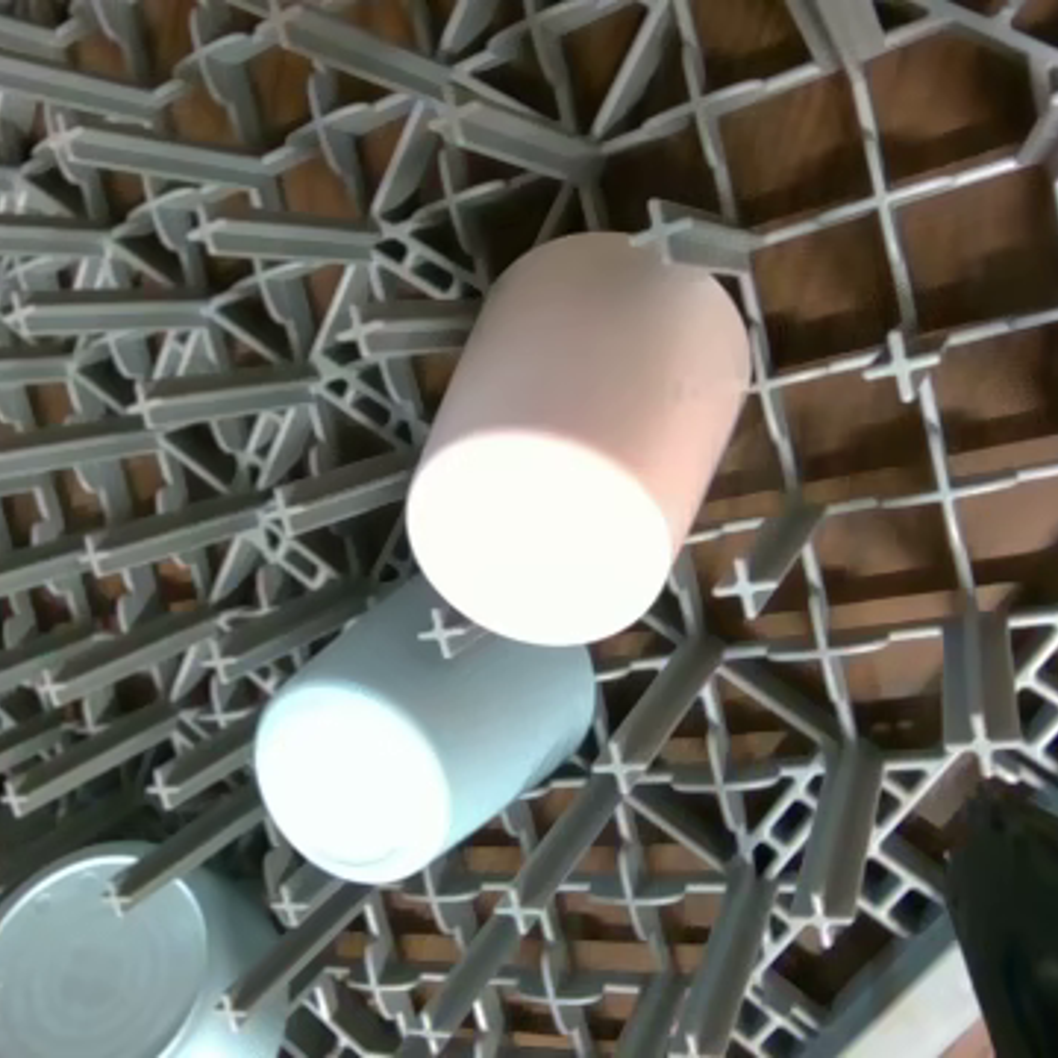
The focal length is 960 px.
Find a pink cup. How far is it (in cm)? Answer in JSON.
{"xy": [601, 377], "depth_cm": 19.8}
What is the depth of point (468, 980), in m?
0.276
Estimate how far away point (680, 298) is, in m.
0.225
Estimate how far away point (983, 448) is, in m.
0.252
